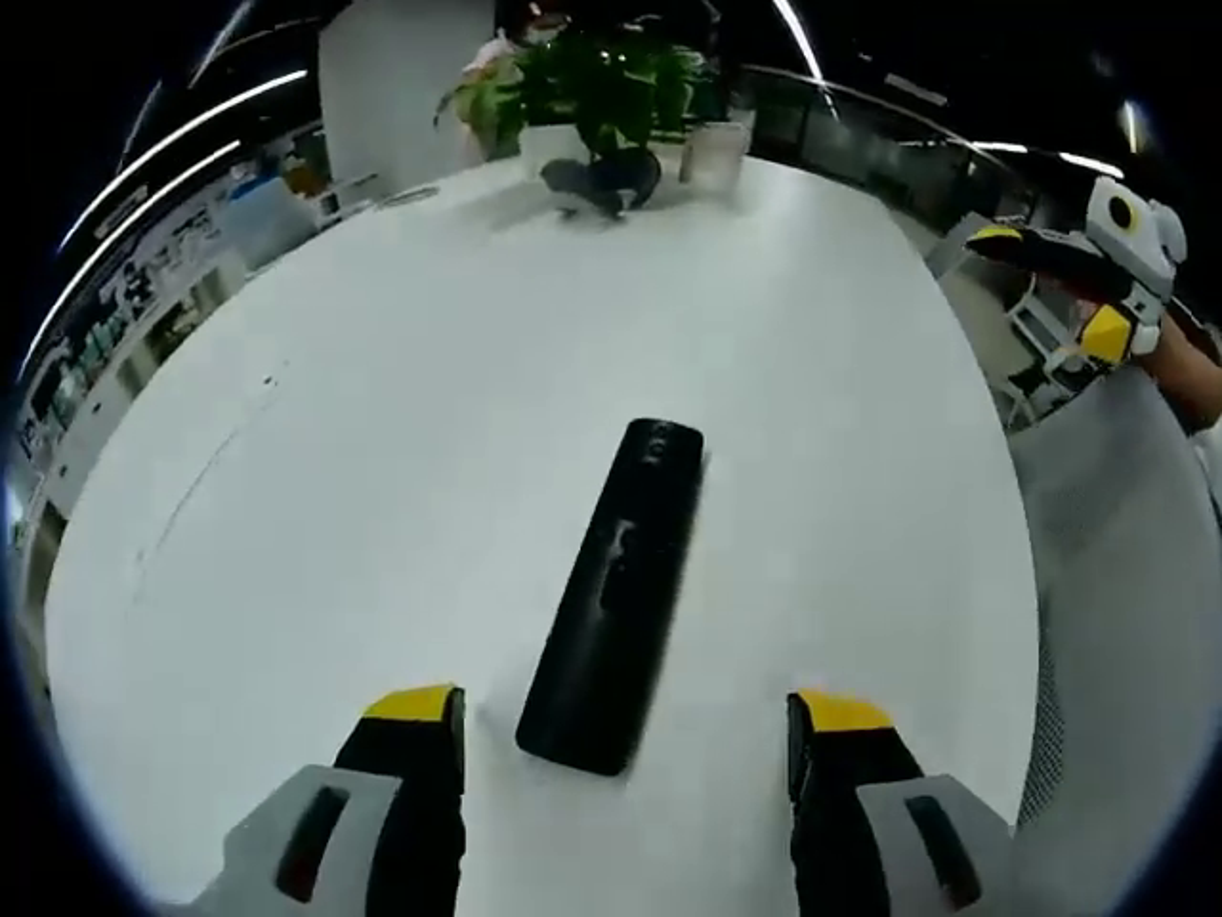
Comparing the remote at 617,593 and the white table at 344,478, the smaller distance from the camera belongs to the remote.
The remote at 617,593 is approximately 4.2 cm in width.
